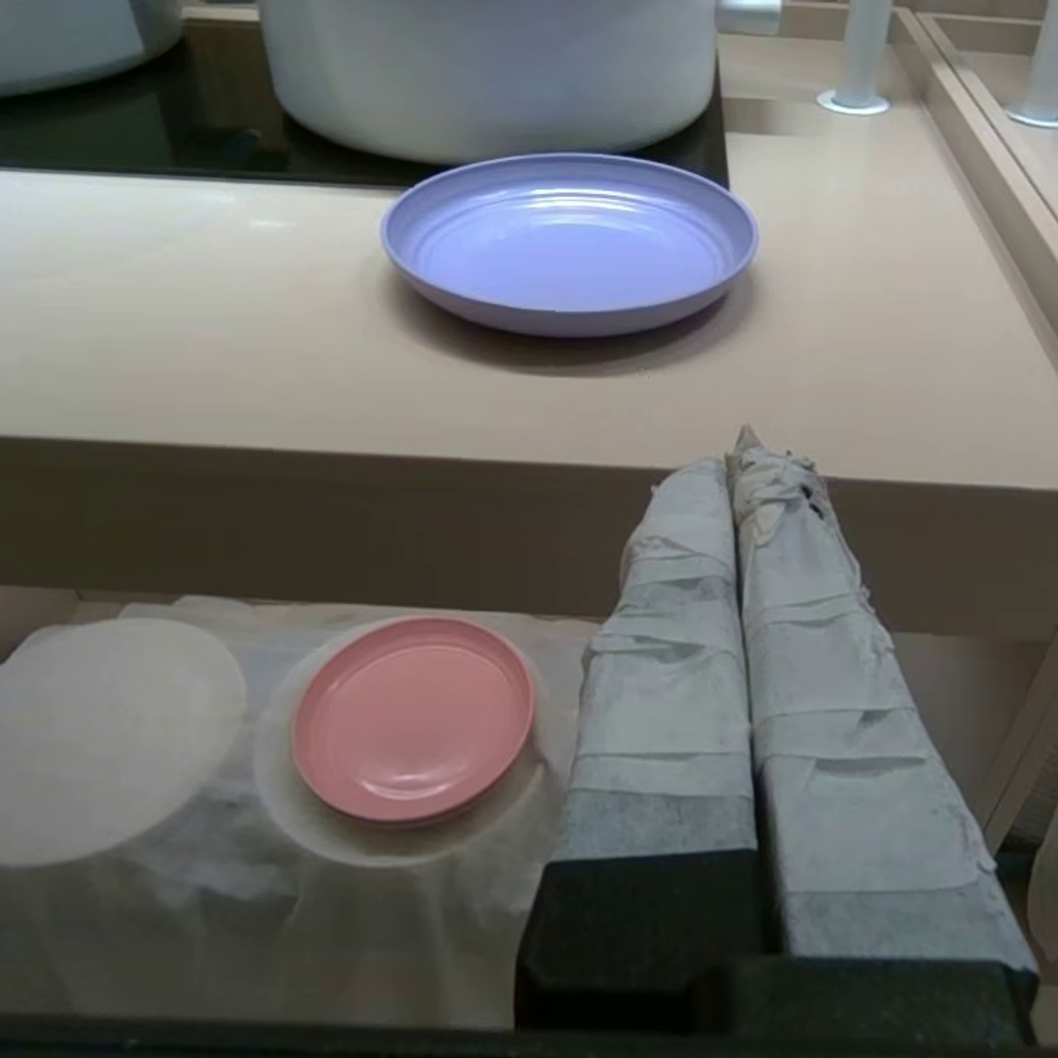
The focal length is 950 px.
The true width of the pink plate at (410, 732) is 0.187 m.
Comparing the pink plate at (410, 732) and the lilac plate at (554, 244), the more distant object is the pink plate.
